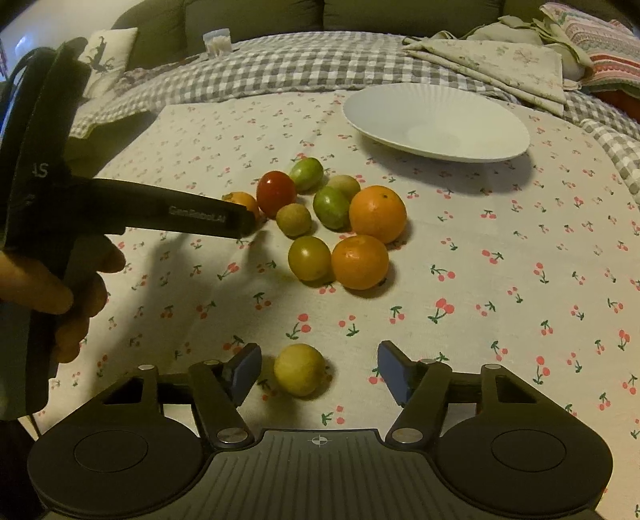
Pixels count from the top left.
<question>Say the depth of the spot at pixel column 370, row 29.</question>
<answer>26.9 in</answer>
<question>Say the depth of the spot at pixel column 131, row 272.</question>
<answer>9.3 in</answer>
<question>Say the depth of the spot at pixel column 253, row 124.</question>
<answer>15.2 in</answer>
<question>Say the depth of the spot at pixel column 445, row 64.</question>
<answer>14.8 in</answer>
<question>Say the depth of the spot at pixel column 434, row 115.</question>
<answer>12.7 in</answer>
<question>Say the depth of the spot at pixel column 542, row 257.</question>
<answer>7.4 in</answer>
